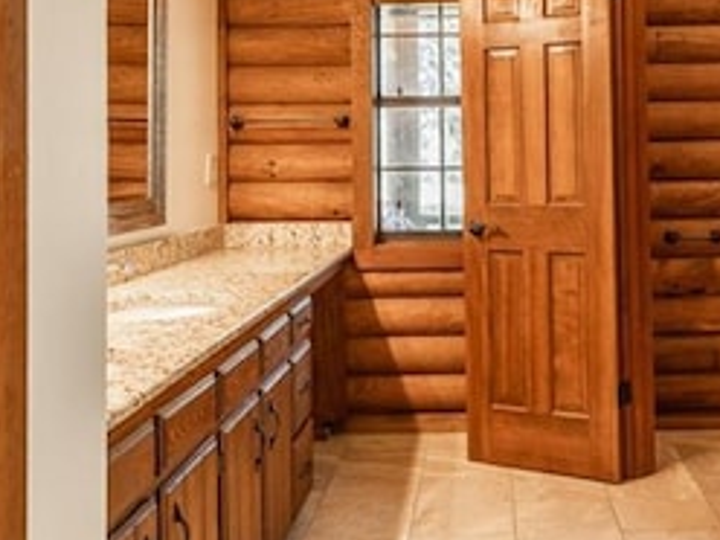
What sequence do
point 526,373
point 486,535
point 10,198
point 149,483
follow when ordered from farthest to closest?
1. point 526,373
2. point 486,535
3. point 149,483
4. point 10,198

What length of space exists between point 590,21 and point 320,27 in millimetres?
1431

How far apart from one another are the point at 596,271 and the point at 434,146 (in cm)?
117

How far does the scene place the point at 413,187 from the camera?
14.1 ft

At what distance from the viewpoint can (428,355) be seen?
425 cm

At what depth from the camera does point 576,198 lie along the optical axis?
11.2 feet

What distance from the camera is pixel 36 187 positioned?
3.60 feet

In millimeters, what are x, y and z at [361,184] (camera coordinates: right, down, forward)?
(20, -397, 4120)

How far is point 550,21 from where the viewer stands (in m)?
3.40

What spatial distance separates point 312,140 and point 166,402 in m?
2.57

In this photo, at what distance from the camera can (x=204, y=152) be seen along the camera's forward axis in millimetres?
4141

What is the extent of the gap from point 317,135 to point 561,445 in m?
1.81

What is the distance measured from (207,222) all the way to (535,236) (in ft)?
4.93

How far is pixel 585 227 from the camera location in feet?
11.2

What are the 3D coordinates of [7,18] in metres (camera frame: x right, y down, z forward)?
(-0.37, -0.27, 0.99)

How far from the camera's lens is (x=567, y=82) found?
3.38 meters

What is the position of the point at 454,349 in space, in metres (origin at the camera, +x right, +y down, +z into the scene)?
(0.45, 0.36, 4.23)

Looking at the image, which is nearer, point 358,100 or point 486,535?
point 486,535

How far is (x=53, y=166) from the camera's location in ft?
3.76

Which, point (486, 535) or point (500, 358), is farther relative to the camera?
point (500, 358)

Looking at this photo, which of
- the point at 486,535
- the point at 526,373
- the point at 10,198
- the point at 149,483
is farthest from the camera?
the point at 526,373

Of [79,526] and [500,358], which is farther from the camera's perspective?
[500,358]

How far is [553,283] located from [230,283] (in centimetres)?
125
